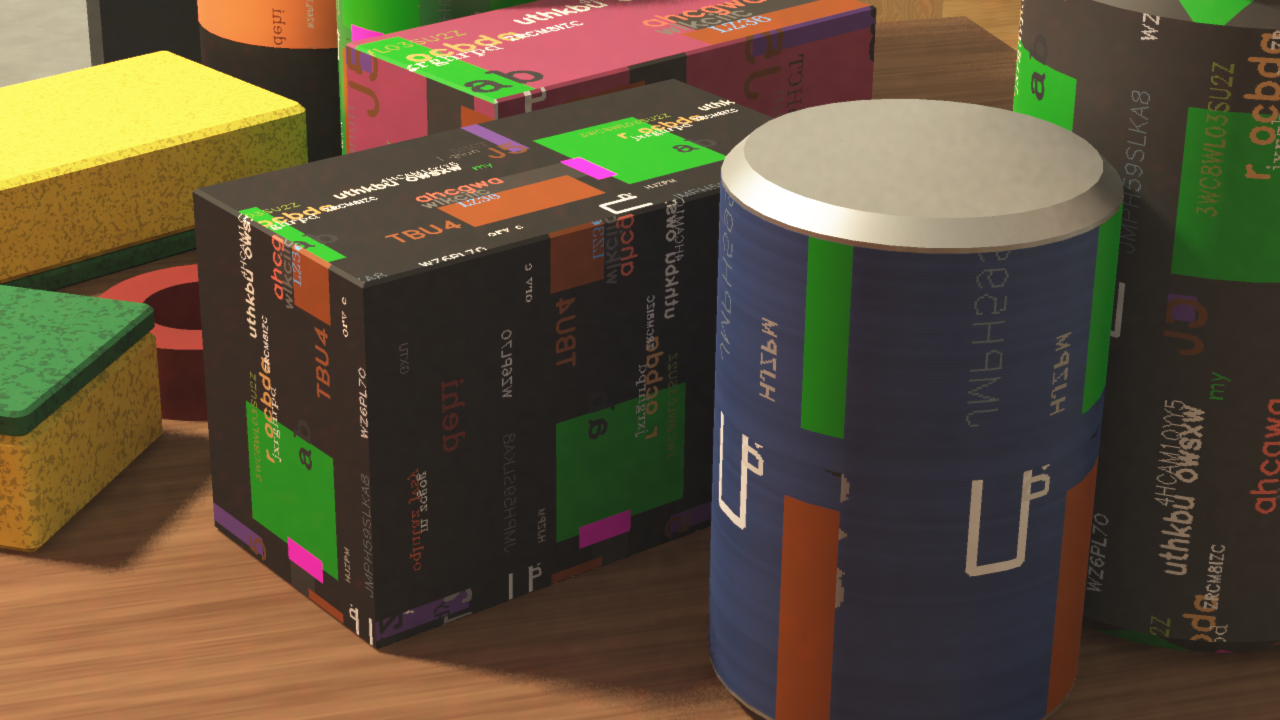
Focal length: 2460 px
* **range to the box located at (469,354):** 0.49 meters
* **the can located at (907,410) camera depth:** 0.43 meters
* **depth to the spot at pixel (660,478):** 0.54 meters
